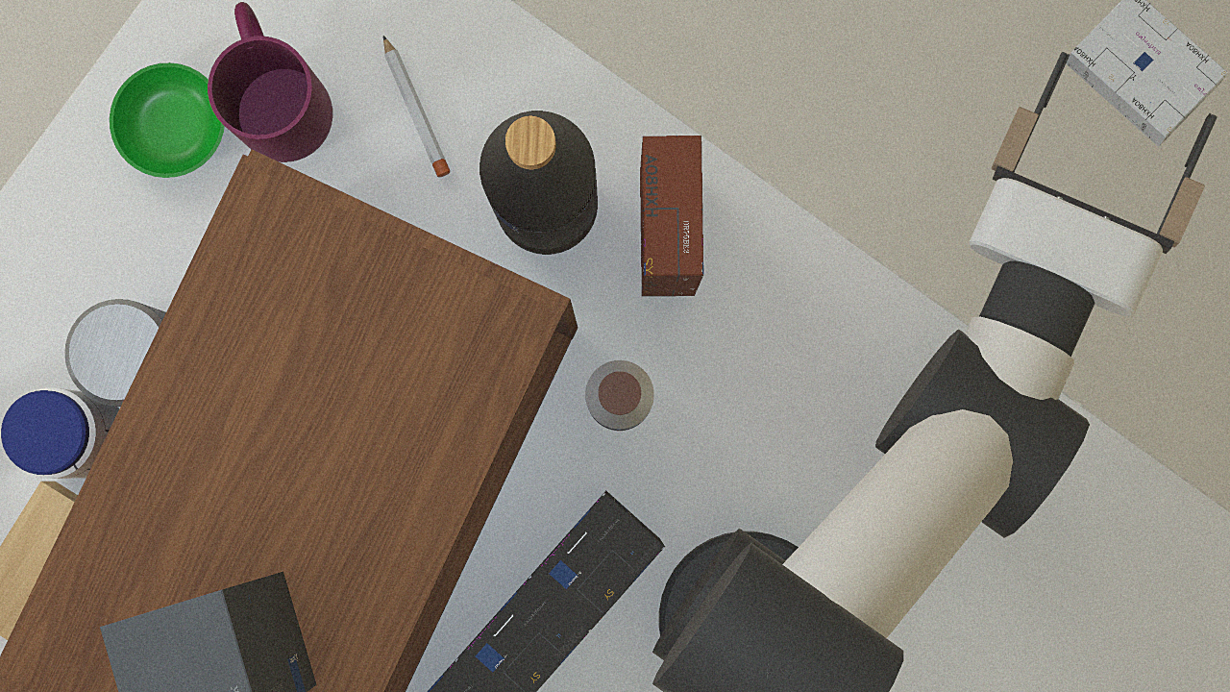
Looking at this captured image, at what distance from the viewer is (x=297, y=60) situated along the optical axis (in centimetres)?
150.6

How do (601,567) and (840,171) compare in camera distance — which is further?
(840,171)

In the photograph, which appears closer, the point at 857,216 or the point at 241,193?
the point at 241,193

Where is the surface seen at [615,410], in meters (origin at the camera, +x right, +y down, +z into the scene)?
(0.000, 0.045, 1.469)

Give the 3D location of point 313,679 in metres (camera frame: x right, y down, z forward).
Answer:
(-0.182, 0.202, 1.289)

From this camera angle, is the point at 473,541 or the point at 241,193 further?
the point at 473,541

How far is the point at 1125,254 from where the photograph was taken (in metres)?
1.435

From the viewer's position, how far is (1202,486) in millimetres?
2471

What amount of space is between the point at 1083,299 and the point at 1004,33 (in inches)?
44.57

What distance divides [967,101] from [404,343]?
4.392 feet

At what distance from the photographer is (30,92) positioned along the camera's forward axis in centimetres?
249.9

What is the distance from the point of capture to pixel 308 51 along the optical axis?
1.586 metres

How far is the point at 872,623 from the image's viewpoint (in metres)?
1.236

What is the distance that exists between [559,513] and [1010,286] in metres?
0.371

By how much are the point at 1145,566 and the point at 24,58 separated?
151.8 cm

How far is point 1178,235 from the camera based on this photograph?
1443 mm

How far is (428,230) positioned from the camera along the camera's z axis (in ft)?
5.176
